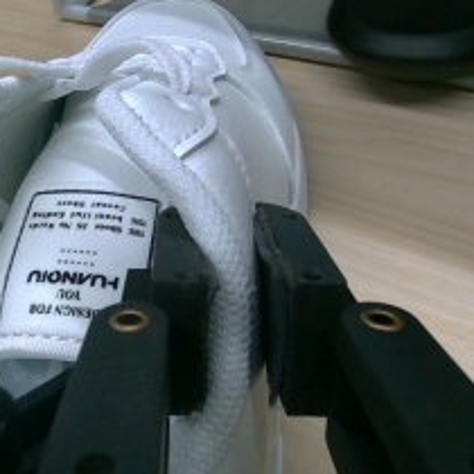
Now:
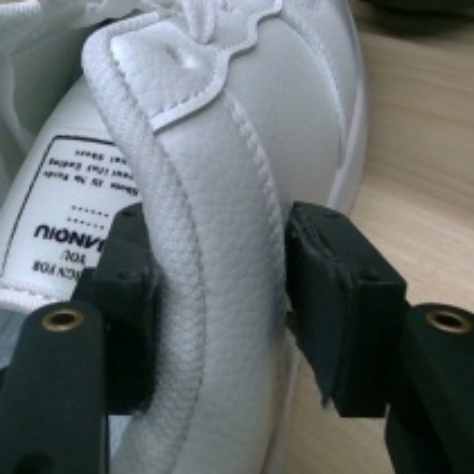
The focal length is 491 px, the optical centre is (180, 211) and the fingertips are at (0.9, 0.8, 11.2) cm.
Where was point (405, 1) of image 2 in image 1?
[400, 71]
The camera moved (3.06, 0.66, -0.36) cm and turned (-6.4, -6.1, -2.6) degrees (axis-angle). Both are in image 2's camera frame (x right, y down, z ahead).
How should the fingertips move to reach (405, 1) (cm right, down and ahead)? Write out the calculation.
Same point in image 1: (400, 71)
Lens distortion: small
Without the rotation = (400, 71) rotated by (6.4, 6.1, 2.6) degrees = (485, 12)
Disparity in x = 485 - 405 = 80 px
Pixels from centre = 485 - 180 = 305 px
Depth = (focal length * move right - pixels from centre * move ahead) / disparity = (491 * 3.06 - 305 * (-0.36)) / 80 = (1502.46 - (-109.8)) / 80 = 1612.26 / 80 = 20.2 cm
Right of the camera = (x - centre x) * depth / focal length = (405 - 180) * 20.2 / 491 = 9.3 cm
Down from the camera = (y - centre y) * depth / focal length = (1 - 211) * 20.2 / 491 = -8.6 cm
From the fingertips = (right, down, depth) - fingertips = (9.3, -8.6, 20.2) - (0.9, 0.8, 11.2) = (8.4, -9.4, 9.0) cm
Between the fingers? no
